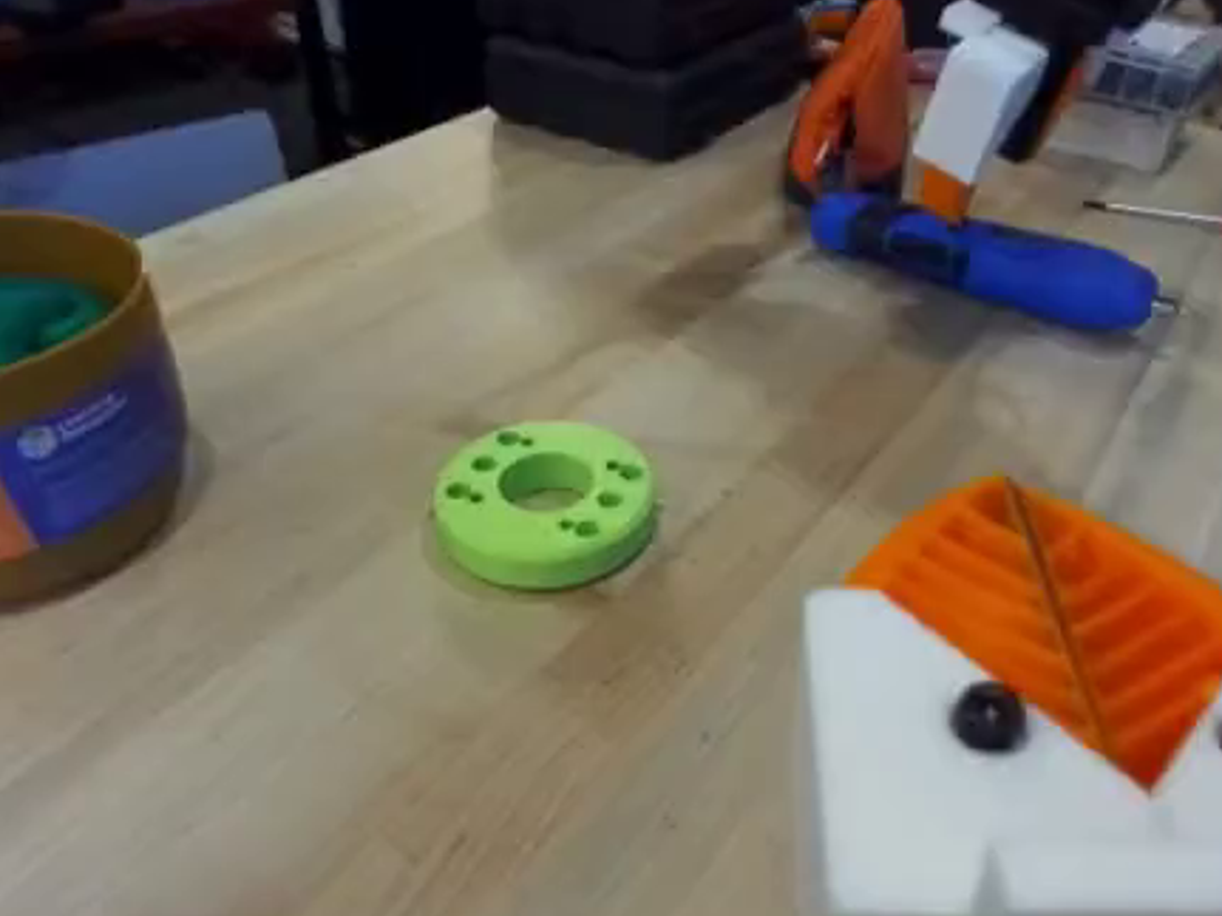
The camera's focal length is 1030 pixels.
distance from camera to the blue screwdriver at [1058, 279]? 56.5cm
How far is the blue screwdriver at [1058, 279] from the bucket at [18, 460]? 47.7cm
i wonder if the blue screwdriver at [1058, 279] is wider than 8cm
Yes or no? No
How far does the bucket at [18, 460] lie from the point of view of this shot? 33.8cm
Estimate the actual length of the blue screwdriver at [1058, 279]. 20.6cm
